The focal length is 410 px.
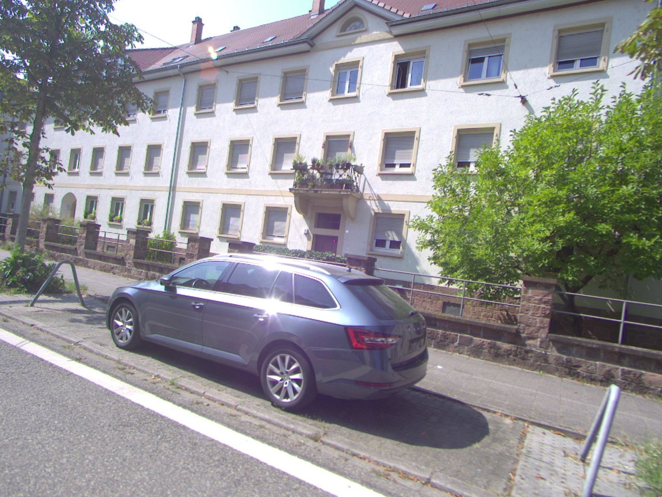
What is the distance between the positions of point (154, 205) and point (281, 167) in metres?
8.65

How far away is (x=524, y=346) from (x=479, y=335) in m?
0.77

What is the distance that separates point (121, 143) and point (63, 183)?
6502 mm

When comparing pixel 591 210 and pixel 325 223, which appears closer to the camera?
pixel 591 210

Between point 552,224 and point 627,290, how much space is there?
504 cm

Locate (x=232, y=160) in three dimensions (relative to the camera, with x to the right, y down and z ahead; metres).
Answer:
(-4.77, -4.07, 19.72)

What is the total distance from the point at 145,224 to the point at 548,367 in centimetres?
2094

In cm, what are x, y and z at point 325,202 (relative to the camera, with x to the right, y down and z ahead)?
(-25, -182, 1682)

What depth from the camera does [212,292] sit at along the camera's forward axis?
4.83 m

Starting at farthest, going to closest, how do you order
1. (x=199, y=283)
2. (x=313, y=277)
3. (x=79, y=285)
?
(x=79, y=285) > (x=199, y=283) > (x=313, y=277)

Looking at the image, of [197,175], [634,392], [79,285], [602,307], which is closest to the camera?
[634,392]

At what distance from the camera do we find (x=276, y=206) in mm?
18008

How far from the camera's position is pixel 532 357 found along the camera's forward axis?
729 centimetres

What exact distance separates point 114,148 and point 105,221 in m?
4.30

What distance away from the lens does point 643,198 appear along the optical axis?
820 centimetres

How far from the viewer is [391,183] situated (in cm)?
1549

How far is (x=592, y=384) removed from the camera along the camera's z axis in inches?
266

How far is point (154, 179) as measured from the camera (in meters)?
22.3

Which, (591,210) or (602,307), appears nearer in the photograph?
(591,210)

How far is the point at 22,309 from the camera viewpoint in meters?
7.23

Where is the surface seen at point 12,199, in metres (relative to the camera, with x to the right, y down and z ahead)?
(-24.71, -3.63, 30.89)

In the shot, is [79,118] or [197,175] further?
[197,175]

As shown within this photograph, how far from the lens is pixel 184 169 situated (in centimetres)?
2118
